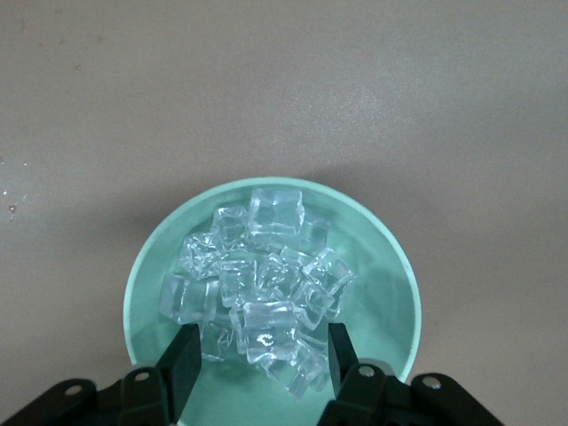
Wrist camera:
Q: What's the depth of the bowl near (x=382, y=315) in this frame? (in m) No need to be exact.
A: 0.17
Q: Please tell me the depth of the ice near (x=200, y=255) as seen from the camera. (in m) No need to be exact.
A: 0.17
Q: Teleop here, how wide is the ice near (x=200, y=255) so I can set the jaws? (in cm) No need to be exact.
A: 2
